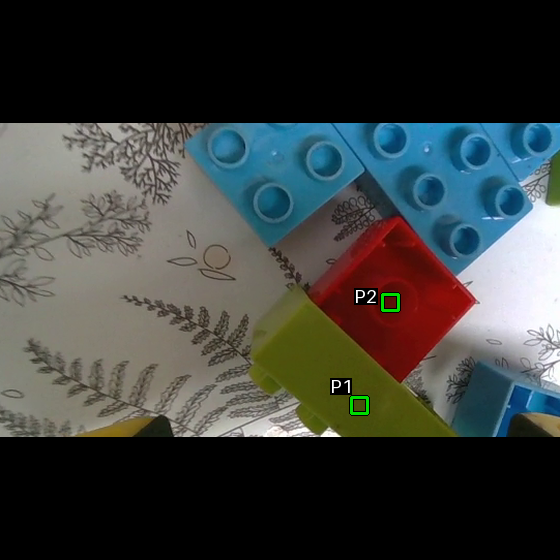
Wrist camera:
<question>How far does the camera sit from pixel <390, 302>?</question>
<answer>4.2 inches</answer>
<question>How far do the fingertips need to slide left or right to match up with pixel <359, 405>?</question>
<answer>0.2 inches right</answer>
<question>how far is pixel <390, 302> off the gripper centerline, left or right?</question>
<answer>0.5 inches right</answer>
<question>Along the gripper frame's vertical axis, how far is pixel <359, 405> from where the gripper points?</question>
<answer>0.2 inches up</answer>
